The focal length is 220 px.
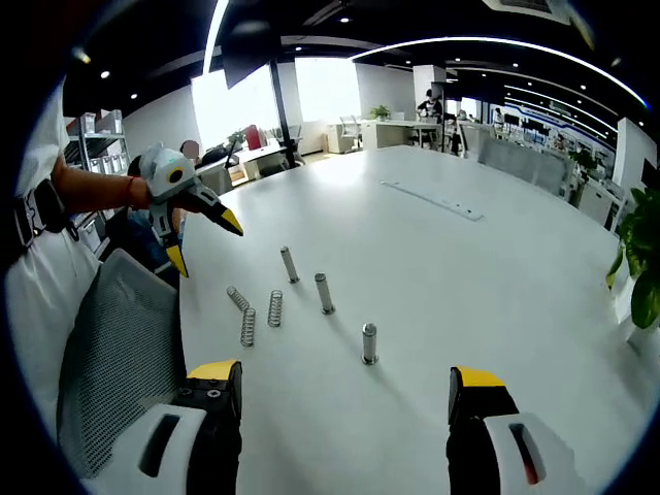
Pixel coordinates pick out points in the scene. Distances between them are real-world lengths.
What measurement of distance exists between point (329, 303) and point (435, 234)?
0.241 metres

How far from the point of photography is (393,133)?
3.497m

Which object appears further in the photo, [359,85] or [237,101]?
[359,85]

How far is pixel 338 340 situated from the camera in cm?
23.2

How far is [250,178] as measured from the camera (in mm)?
3234

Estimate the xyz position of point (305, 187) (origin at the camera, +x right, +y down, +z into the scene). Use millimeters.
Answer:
(-104, -235, 629)

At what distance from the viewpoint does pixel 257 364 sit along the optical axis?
0.703 feet

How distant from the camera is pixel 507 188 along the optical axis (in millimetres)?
555

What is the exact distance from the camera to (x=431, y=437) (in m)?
0.136

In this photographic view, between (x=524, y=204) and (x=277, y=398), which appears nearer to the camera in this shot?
(x=277, y=398)

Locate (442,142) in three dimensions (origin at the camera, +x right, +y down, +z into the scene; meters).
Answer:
(1.859, -2.206, 3.197)

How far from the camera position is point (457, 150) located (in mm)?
3455

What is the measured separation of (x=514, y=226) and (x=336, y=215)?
1.345 feet

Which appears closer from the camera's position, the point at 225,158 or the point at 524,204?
the point at 524,204

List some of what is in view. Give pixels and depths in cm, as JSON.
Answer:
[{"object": "pins", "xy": [370, 343], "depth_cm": 18.3}]

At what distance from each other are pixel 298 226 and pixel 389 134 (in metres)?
3.955

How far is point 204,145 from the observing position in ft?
10.052

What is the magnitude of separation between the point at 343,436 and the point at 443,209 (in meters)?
0.464
